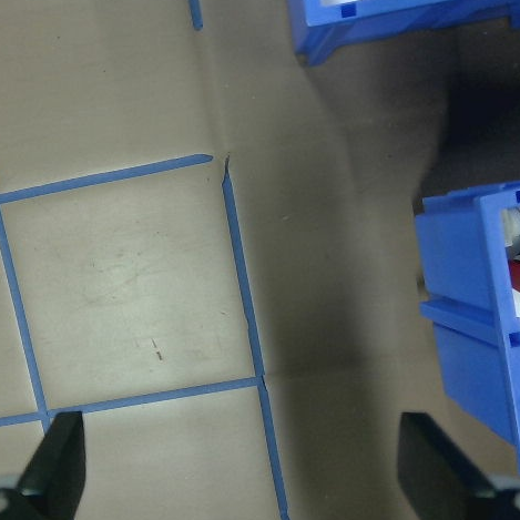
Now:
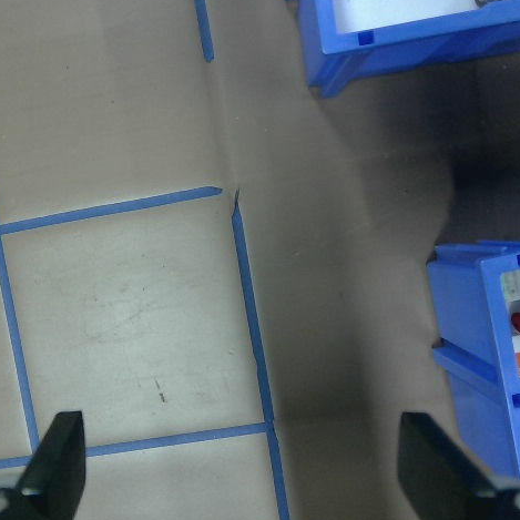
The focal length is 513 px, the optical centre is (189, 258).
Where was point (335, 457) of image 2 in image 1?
[321, 407]
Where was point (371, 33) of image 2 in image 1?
[353, 6]
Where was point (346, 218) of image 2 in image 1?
[332, 183]
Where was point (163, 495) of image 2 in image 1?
[162, 445]
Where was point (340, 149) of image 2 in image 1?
[327, 115]
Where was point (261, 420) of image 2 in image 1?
[252, 375]
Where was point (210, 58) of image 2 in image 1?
[198, 26]
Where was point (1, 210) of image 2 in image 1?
out of view
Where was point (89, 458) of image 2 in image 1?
[92, 413]
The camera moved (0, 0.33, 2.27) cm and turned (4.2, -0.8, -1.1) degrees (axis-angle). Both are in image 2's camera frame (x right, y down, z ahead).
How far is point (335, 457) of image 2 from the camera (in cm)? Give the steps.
Same point in image 1: (321, 407)
Lens distortion: small
Corrected for the turn = (321, 407) rotated by (-4.2, 0.8, 1.1) degrees = (329, 452)
Shift in x = 329 − 335 = -6 px, too small to triangulate
Depth ≈ 50.3 cm
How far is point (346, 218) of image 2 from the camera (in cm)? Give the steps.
Same point in image 1: (332, 183)
Lens distortion: small
Corrected for the turn = (332, 183) rotated by (-4.2, 0.8, 1.1) degrees = (340, 224)
Shift in x = 340 − 346 = -6 px, too small to triangulate
Depth ≈ 48.7 cm
